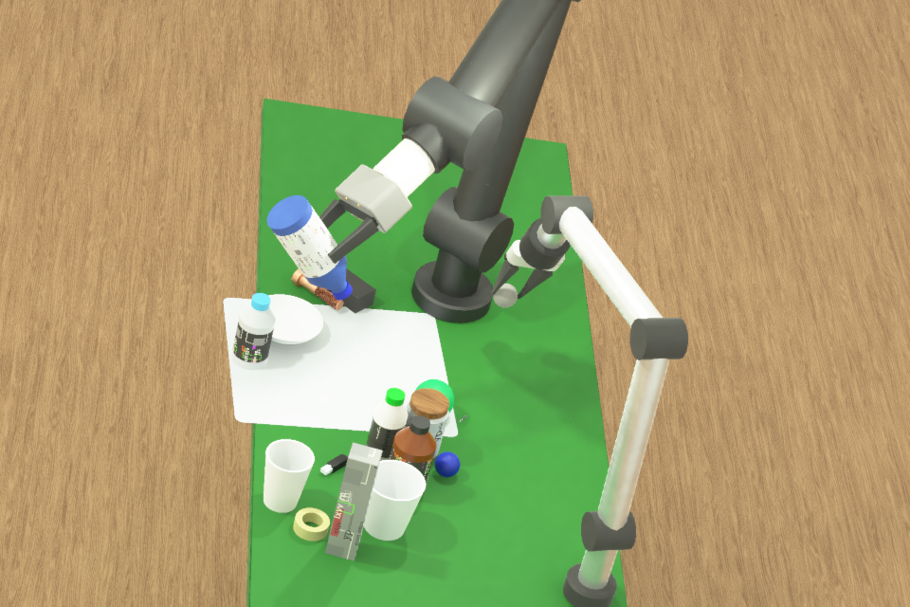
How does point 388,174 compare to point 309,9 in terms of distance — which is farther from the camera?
point 309,9

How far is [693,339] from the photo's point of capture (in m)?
5.922

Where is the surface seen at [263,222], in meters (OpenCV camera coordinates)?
(-0.333, -0.141, 4.541)

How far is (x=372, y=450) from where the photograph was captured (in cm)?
382.5

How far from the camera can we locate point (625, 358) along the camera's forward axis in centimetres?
581.1

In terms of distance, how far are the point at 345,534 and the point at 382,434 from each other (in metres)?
0.232

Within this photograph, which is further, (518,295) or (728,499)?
(728,499)

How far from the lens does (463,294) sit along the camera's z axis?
14.513 feet

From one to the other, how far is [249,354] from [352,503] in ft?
1.457

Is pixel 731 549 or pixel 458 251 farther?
pixel 731 549

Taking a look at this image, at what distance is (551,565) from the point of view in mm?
3998

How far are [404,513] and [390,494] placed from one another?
3.02 inches

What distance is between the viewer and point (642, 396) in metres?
3.730

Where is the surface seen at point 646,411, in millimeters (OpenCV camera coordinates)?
(274, 154, 3742)

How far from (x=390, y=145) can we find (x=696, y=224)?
64.55 inches

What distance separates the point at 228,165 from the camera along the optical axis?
608.1 cm

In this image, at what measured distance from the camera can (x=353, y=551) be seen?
390.4cm
